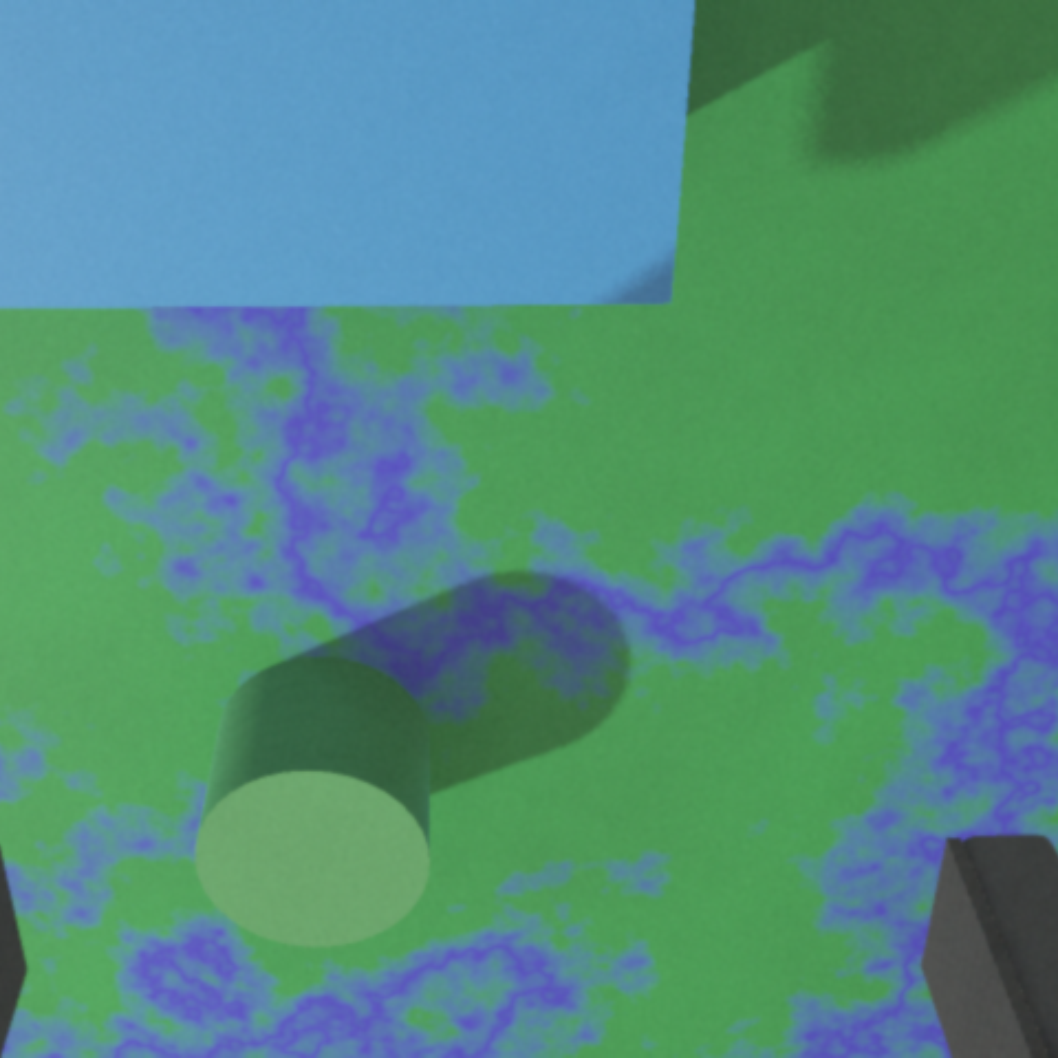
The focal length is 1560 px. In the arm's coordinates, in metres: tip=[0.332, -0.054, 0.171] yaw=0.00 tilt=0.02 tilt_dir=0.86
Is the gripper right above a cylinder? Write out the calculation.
Cylinder: pixel (318, 803)
Spot straight below the gripper: (458, 475)
Gap right in the image ≈ -0.019 m
Gap up in the image ≈ -0.035 m
Image right, in the arm's axes = (cos(yaw), sin(yaw)) = (cos(0.00), sin(0.00)) = (1.000, 0.000)
Image up, in the arm's axes = (-sin(yaw), cos(yaw)) = (0.000, 1.000)
Move = gap right × image right + gap up × image up = -0.019 × (1.000, 0.000) + (-0.035) × (0.000, 1.000) = (-0.019, -0.035) m
Goal = tip + move = (0.332, -0.054) + (-0.019, -0.035) = (0.313, -0.089) m
Distance to move = √((-0.019)² + (-0.035)²) = 0.040 m
Lined up (within 0.02 m)? 0.040 ≥ 0.02, so no
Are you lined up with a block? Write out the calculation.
Block: pixel (210, 150)
Spot straight below the gripper: (458, 475)
Gap right in the image ≈ -0.022 m
Gap up in the image ≈ 0.058 m
Image right, in the arm's axes = (cos(yaw), sin(yaw)) = (cos(0.00), sin(0.00)) = (1.000, 0.000)
Image up, in the arm's axes = (-sin(yaw), cos(yaw)) = (0.000, 1.000)
Move = gap right × image right + gap up × image up = -0.022 × (1.000, 0.000) + 0.058 × (0.000, 1.000) = (-0.022, 0.058) m
Goal = tip + move = (0.332, -0.054) + (-0.022, 0.058) = (0.310, 0.004) m
Distance to move = √((-0.022)² + 0.058²) = 0.062 m
Lined up (within 0.02 m)? 0.062 ≥ 0.02, so no
